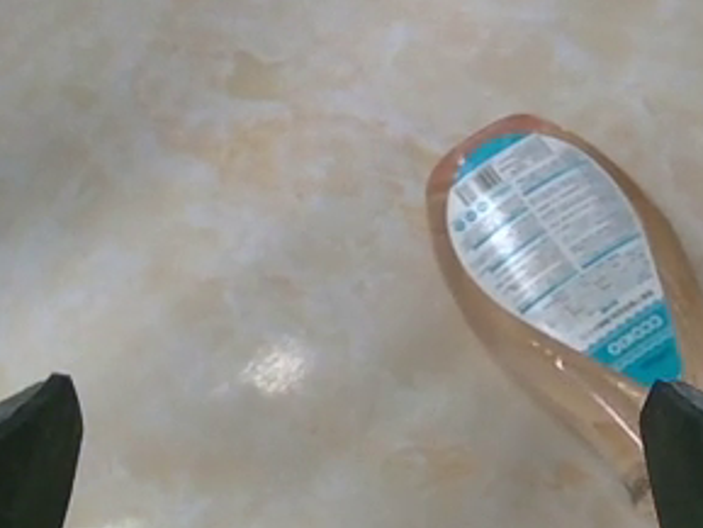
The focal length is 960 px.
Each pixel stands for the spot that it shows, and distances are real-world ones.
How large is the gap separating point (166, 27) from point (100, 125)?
67mm

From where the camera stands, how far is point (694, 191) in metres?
0.419

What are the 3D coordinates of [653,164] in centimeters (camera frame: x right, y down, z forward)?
(13.7, -4.5, 42.9)

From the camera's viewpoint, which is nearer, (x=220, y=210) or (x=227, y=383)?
(x=227, y=383)

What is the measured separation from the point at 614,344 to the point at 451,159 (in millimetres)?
105

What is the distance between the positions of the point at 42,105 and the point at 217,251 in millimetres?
148

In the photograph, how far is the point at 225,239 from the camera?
0.466 metres

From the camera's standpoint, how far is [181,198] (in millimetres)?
483

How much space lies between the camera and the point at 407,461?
399mm

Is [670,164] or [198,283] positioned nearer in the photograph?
[670,164]

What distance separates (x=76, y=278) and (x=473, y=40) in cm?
23.1

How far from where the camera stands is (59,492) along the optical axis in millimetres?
142

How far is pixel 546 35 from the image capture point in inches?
18.57

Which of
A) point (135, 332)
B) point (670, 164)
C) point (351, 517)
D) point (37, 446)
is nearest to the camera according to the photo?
point (37, 446)

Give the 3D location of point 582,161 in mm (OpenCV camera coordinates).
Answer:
(94, -41, 383)

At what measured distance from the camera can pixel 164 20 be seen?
53.6 cm

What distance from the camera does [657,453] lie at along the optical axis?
141 millimetres

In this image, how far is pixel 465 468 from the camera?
39.2 centimetres

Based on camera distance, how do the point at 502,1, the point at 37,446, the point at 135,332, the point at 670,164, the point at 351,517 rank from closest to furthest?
the point at 37,446 < the point at 351,517 < the point at 670,164 < the point at 135,332 < the point at 502,1

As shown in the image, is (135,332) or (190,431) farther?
(135,332)

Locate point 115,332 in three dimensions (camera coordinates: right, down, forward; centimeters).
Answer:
(-11.2, 3.3, 45.9)

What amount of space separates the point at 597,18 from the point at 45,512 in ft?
1.326

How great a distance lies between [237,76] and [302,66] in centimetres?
3.6
